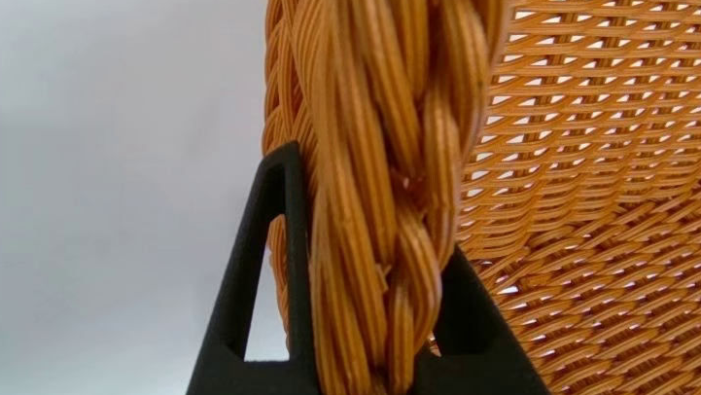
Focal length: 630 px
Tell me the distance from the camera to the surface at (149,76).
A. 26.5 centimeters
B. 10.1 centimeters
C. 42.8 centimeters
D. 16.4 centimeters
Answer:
A.
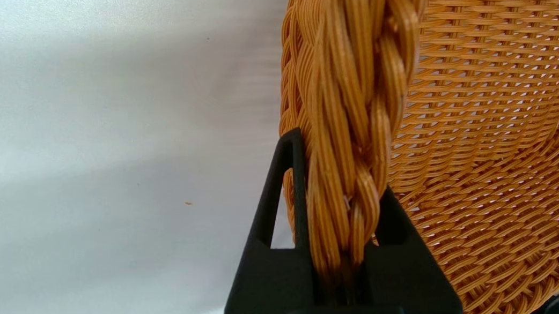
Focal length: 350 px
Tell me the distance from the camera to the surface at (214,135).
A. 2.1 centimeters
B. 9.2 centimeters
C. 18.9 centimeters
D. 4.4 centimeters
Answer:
C.
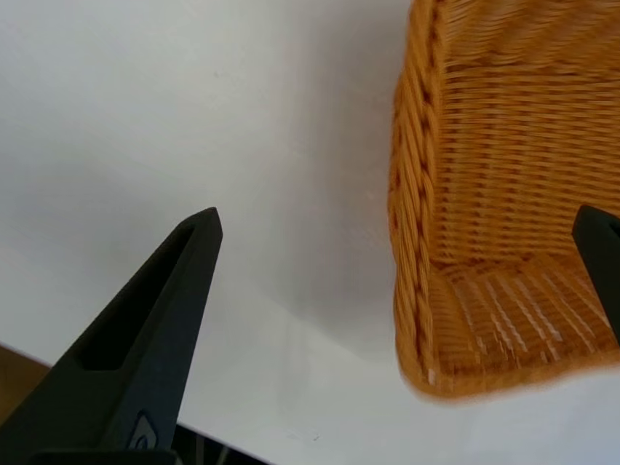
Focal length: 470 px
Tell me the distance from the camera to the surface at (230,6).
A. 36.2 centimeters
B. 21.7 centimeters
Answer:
B.
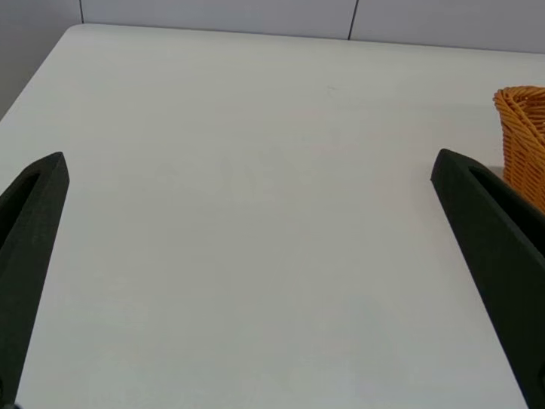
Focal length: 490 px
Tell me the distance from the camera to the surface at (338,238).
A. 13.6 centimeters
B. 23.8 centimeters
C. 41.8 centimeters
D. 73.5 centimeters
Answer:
C.
